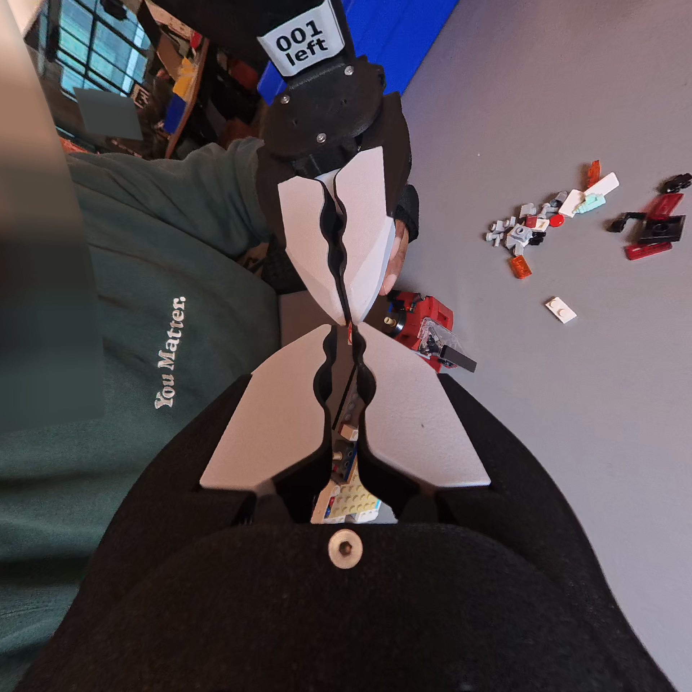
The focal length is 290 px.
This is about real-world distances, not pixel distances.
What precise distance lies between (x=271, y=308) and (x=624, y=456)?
15.20 inches

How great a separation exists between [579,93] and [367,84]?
0.171 meters

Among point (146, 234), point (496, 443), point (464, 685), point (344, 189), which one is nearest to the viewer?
point (464, 685)

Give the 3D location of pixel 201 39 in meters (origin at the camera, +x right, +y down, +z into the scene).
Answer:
(-1.433, -3.039, 2.875)

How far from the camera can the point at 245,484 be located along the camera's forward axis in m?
0.063

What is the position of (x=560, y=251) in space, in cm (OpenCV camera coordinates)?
(14.4, -6.4, 19.5)

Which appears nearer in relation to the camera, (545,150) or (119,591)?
(119,591)

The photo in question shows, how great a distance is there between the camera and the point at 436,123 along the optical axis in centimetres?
30.2

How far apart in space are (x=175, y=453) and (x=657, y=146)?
0.286 metres

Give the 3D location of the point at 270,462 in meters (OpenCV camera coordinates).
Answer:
(-0.018, 0.027, 0.068)

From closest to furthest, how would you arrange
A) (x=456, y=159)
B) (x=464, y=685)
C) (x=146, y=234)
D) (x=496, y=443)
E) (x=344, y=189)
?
(x=464, y=685), (x=496, y=443), (x=344, y=189), (x=456, y=159), (x=146, y=234)

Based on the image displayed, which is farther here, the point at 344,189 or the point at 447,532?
the point at 344,189

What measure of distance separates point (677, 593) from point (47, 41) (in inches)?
269.26

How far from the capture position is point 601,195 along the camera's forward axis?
0.592ft

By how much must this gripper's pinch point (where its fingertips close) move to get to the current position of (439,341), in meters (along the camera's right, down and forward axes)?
(0.066, 0.005, 0.059)

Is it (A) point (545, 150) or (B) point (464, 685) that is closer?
(B) point (464, 685)

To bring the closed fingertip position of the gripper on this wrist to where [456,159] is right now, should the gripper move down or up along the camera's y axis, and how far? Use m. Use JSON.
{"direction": "up", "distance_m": 0.167}

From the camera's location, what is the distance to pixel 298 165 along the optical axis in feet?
0.551

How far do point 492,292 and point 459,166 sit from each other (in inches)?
5.35

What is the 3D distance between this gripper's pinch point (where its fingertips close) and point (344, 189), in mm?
76

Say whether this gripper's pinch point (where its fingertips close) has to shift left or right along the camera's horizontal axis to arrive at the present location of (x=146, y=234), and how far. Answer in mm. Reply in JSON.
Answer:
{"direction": "left", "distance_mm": 226}

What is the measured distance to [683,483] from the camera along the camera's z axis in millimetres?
136

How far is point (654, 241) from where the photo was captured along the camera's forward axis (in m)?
0.160

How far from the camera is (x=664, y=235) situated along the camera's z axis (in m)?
0.158

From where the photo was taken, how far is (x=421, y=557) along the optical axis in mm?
48

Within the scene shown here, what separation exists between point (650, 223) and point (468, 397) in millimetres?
176

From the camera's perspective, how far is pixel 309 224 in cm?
15.9
